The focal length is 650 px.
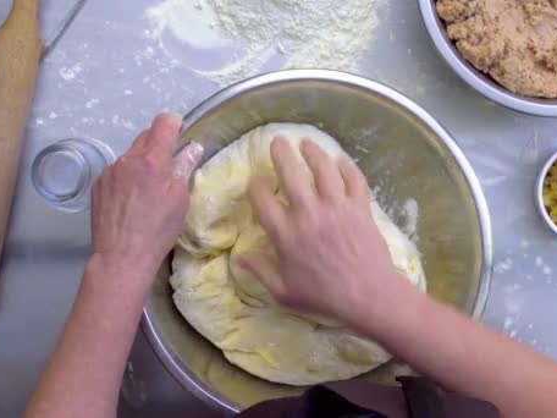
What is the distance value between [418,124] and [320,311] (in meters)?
0.21

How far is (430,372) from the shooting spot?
0.57 m

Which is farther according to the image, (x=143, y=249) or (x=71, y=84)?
(x=71, y=84)

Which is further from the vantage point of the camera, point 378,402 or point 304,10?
point 304,10

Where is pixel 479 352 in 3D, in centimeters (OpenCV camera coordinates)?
(18, 13, 57)

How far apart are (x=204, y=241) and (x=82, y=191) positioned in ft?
0.56

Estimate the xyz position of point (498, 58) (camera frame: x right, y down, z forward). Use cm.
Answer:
(23, -16, 69)

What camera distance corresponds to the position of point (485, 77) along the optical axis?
27.6 inches

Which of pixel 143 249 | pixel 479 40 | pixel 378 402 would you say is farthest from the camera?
pixel 479 40

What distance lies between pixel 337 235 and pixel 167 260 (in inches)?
8.2

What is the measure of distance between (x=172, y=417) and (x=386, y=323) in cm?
34

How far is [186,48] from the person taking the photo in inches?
30.4

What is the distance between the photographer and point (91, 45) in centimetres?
77

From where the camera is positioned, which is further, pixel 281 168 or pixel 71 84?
pixel 71 84

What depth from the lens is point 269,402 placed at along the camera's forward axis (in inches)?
23.0

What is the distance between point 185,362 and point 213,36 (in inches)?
14.7

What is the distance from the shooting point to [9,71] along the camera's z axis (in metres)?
0.71

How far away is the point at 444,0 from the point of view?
0.70 metres

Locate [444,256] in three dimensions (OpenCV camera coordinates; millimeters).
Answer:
(183, 52, 717)

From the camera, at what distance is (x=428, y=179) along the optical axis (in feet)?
2.29

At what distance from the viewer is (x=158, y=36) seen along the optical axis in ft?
2.53

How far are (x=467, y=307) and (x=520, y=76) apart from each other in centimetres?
25

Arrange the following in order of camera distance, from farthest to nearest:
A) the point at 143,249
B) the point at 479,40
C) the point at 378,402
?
1. the point at 479,40
2. the point at 143,249
3. the point at 378,402
